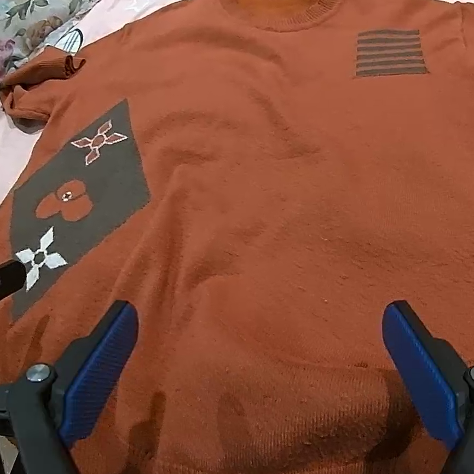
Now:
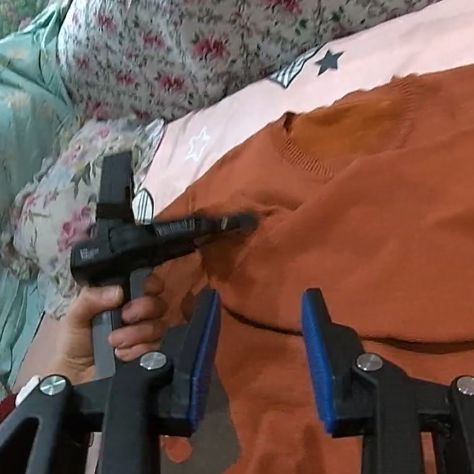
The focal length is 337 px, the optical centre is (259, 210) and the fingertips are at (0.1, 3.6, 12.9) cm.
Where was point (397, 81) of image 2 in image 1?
out of view
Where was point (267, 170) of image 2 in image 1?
[209, 14]
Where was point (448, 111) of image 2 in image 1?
[365, 8]
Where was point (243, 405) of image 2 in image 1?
[154, 160]
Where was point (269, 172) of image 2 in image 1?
[211, 16]
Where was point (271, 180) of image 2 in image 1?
[212, 21]
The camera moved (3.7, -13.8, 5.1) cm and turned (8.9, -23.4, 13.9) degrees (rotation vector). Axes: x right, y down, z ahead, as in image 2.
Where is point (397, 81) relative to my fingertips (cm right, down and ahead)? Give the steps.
Match in image 1: out of view, so can't triangulate
Depth by eye ≈ 28.9 cm
Right of the camera ≈ 13.4 cm
Down from the camera ≈ -12.4 cm
Offset = (right, down, depth) - fingertips = (13.4, -12.4, 28.9) - (0.1, 3.6, 12.9) = (13.3, -16.0, 16.0) cm
Between the fingers? no
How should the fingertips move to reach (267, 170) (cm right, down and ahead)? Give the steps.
Match in image 1: (209, 14)
Lens distortion: too large to triangulate
Depth by eye ≈ 35.3 cm
Right of the camera = (x - centre x) * depth / focal length = (267 - 259) * 35.3 / 337 = 0.8 cm
Down from the camera = (y - centre y) * depth / focal length = (170 - 210) * 35.3 / 337 = -4.2 cm
Offset = (right, down, depth) - fingertips = (0.8, -4.2, 35.3) - (0.1, 3.6, 12.9) = (0.7, -7.8, 22.4) cm
Between the fingers? no
